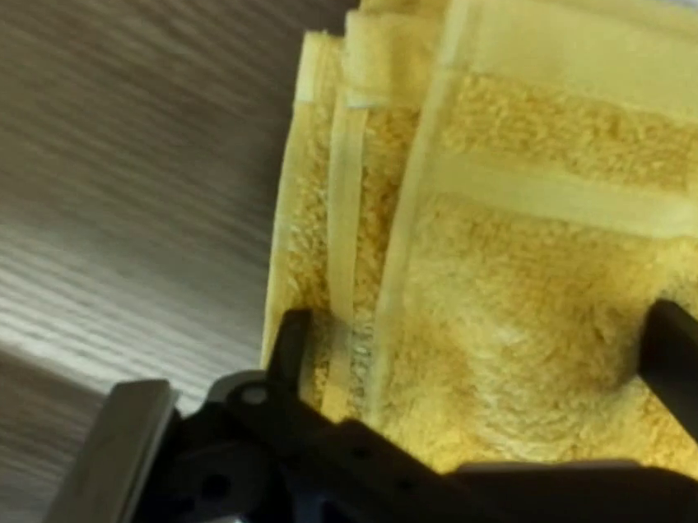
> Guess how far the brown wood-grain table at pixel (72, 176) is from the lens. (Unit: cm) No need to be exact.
About 15 cm.
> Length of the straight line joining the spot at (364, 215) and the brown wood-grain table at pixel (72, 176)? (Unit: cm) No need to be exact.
About 7 cm.
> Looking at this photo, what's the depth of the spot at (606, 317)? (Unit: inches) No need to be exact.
About 6 in.
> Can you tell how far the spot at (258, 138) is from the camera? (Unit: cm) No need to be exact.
About 15 cm.
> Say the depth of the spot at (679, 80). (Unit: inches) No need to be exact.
About 5 in.
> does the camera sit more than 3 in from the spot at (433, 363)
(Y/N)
Y.
